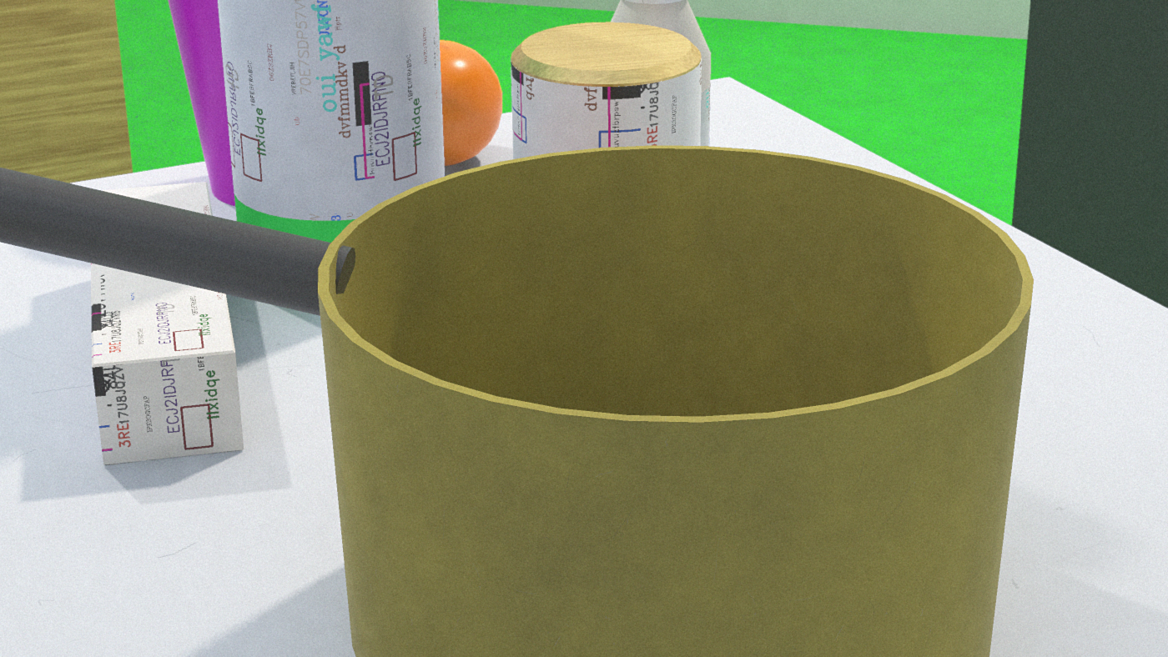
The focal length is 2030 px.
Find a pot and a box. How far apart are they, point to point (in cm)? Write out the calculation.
Pot: pixel (638, 333), depth ≈ 68.7 cm
Box: pixel (163, 357), depth ≈ 69.8 cm
Gap in the image plane ≈ 16.3 cm
Depth gap = 69.8 - 68.7 = 1.1 cm
Straight-line distance = sqrt(gap in the image plane^2 + depth gap^2) = sqrt(16.3^2 + 1.1^2) = 16.3 cm
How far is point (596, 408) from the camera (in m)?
0.695
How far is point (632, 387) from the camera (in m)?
0.694
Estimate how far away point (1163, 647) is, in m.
0.600
